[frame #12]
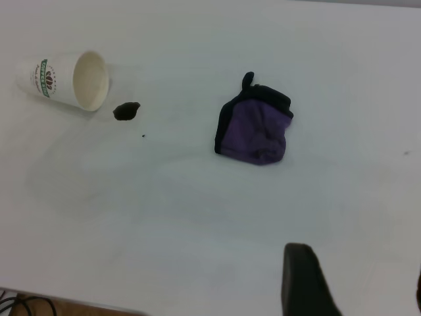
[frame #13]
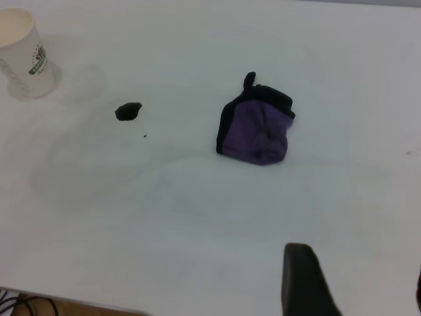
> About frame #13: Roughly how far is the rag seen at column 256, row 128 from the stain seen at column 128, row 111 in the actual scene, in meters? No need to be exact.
About 0.20 m apart.
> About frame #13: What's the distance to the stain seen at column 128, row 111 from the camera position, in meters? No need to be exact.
Estimated at 0.62 m.
